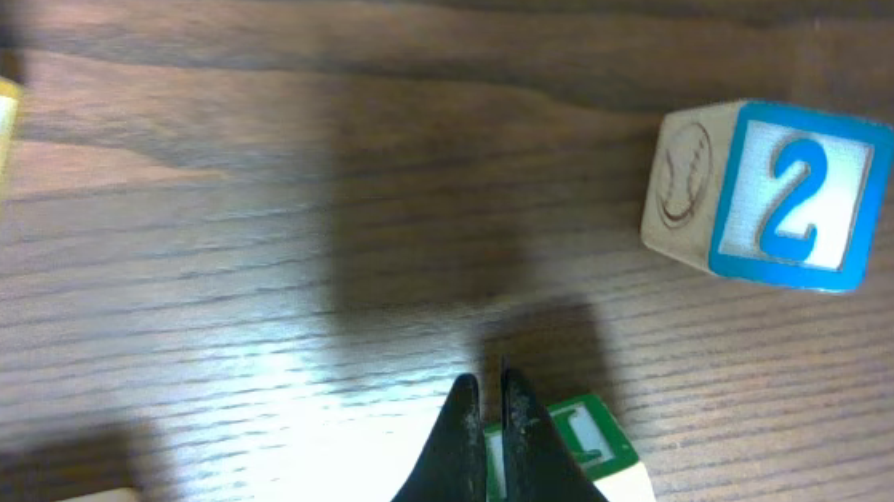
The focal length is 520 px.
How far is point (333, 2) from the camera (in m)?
0.10
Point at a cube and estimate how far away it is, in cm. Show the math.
Pixel: (770, 170)
Edge pixels: (750, 279), (784, 104)
Size in pixels = sqrt((784 - 750)**2 + (279 - 104)**2) = 178 px
True size ~ 3.0 cm
Depth = focal length * true size / size in pixels = 520 * 3.0 / 178 = 8.8 cm
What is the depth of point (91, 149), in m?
0.10
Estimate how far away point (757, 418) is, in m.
0.13
